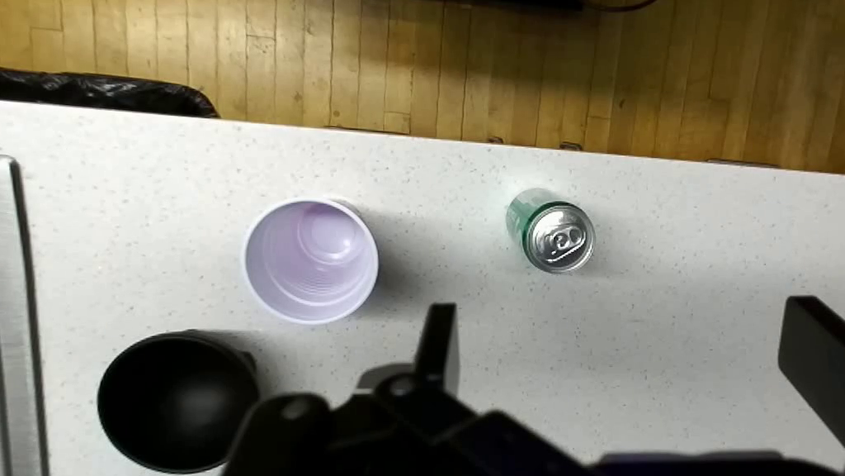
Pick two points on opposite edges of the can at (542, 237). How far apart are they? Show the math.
Actual size ~ 5.3 cm
Opposite edges: (525, 255), (574, 205)
Size in pixels = sqrt((574 - 525)**2 + (255 - 205)**2) = 70 px
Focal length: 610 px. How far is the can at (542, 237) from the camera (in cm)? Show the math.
Distance from the camera = focal length * actual size / size in pixels = 610 * 5.3 / 70 = 46.2 cm
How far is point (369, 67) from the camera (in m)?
1.35
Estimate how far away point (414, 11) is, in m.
1.34
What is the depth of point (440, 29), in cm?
135.8
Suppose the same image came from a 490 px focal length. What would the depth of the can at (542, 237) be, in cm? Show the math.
Distance from the camera = focal length * actual size / size in pixels = 490 * 5.3 / 70 = 37.1 cm
